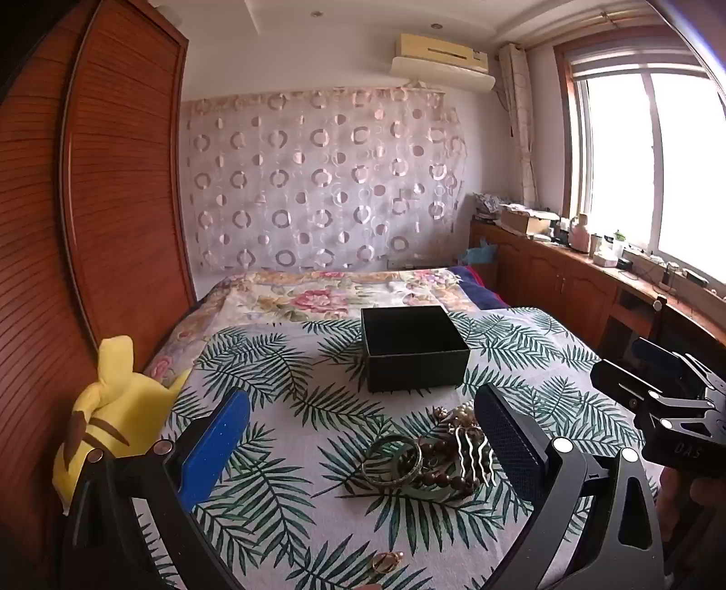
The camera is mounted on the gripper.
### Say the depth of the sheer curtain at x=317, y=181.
1.96 m

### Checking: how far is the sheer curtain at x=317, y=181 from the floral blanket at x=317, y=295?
1.11 m

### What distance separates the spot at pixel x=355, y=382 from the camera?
0.36 m

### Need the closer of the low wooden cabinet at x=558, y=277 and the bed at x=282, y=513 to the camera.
the bed

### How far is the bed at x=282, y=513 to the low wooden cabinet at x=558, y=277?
1.71 m

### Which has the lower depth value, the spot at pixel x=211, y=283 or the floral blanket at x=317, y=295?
the floral blanket at x=317, y=295

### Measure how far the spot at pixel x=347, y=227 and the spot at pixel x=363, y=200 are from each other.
0.25 m

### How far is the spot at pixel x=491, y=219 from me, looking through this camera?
2.03 m

